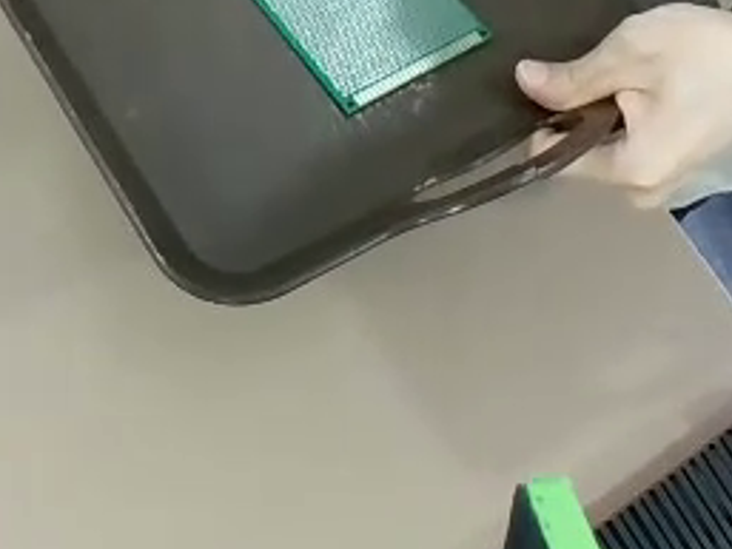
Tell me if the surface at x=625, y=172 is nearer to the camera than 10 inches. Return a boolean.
false
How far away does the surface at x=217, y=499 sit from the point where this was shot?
549 millimeters
